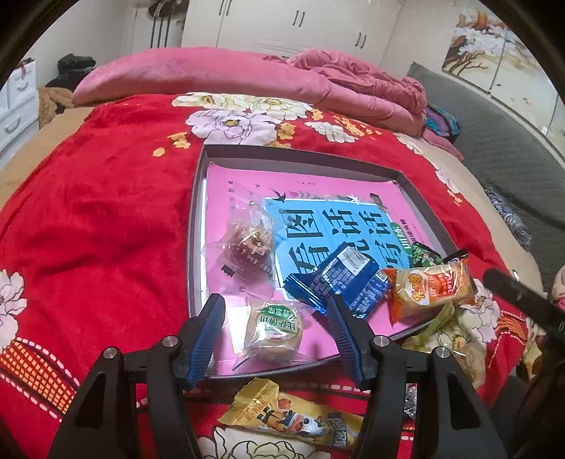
Query: the camera and the surface at (179, 178) less than 50 centimeters apart? Answer yes or no.
Result: yes
Query: What depth would a depth sensor at the camera report for the surface at (220, 296)?
Result: The depth is 11.1 centimeters.
Query: Range to the surface at (297, 97)?
Result: Approximately 49.9 centimeters.
Query: Tell me which of the surface at (281, 389) and the surface at (295, 286) sits nearer to the lens.
Result: It's the surface at (281, 389).
Query: Taking 29 centimeters as the threshold, is the surface at (259, 277) beyond it from the camera? Answer yes or no.
Result: no
